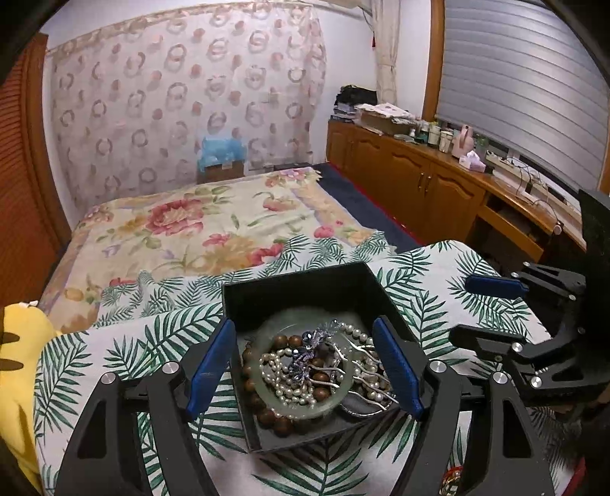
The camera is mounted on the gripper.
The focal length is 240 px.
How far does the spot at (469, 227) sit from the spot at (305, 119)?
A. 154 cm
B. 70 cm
A. 154 cm
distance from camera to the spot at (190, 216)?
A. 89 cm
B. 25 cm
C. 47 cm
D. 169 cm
A. 89 cm
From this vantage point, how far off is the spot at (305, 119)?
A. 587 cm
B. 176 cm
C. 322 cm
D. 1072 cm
B. 176 cm
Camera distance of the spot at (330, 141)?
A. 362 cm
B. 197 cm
B. 197 cm
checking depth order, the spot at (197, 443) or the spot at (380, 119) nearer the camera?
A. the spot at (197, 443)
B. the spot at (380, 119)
A. the spot at (197, 443)
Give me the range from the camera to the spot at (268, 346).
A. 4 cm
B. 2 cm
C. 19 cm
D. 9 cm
C. 19 cm
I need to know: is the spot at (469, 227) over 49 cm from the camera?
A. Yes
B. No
A. Yes
